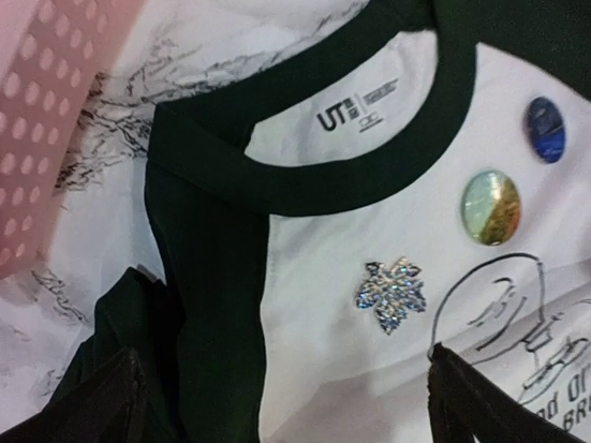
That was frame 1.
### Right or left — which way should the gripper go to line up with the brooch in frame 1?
right

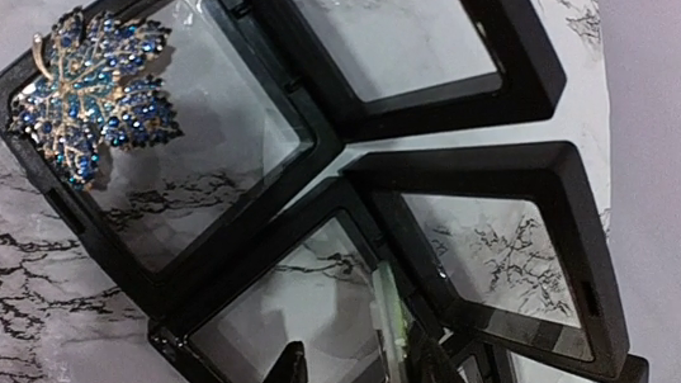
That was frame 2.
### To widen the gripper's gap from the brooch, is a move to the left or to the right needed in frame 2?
right

